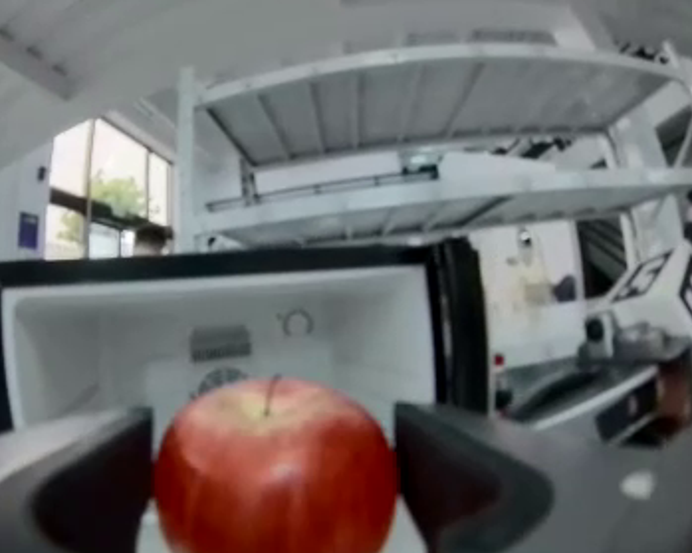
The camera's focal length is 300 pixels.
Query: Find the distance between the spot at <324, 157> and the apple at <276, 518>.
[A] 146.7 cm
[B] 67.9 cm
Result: [A]
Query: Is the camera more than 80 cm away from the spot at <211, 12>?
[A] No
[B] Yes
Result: [B]
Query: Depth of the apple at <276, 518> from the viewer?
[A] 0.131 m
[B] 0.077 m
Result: [B]
